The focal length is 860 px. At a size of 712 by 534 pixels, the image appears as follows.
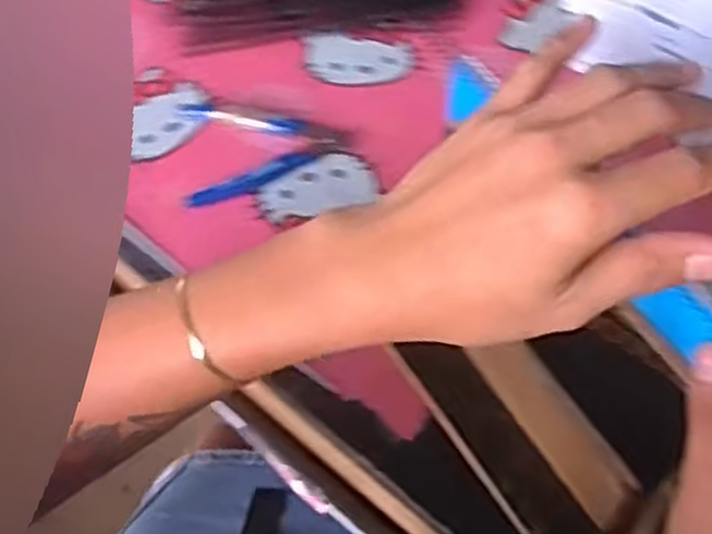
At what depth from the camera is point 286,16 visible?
674mm

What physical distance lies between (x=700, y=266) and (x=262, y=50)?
17.20 inches

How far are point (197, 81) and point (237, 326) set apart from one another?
361 mm

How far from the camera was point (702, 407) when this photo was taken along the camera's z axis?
1.210 ft

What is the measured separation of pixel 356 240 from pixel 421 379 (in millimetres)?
201

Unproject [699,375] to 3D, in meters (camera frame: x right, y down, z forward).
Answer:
(0.146, 0.045, 0.372)

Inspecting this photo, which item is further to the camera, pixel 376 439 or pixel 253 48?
pixel 253 48

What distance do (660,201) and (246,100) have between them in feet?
1.282

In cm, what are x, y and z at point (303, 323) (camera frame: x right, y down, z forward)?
(-1.9, 1.9, 31.7)

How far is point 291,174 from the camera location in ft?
1.932

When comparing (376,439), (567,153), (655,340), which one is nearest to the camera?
(567,153)

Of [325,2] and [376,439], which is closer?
[376,439]

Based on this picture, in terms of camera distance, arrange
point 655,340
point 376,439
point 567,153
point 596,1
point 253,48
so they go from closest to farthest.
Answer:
1. point 567,153
2. point 655,340
3. point 376,439
4. point 596,1
5. point 253,48

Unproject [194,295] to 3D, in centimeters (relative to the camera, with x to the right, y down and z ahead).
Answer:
(-6.1, 1.0, 33.0)

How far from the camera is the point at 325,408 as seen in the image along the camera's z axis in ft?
1.695

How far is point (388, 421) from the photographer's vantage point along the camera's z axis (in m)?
0.501

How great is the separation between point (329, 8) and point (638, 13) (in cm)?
24.1

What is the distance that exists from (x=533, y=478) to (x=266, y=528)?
0.919 feet

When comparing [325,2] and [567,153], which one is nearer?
[567,153]

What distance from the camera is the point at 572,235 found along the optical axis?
29.4 cm

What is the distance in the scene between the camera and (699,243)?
11.78 inches

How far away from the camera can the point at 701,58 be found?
572mm

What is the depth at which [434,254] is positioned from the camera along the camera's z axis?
0.306 meters
